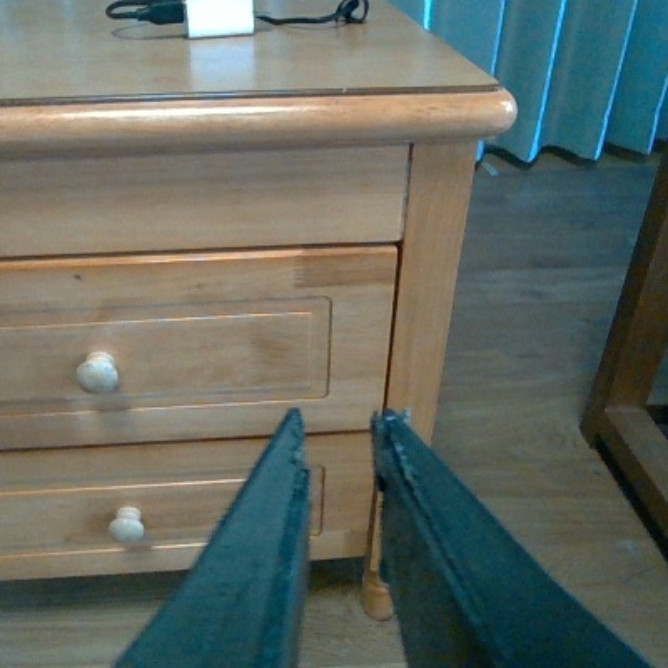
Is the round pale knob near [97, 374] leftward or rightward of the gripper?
Left.
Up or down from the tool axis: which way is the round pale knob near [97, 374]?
Down.
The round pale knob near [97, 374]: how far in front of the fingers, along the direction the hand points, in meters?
0.240 m.
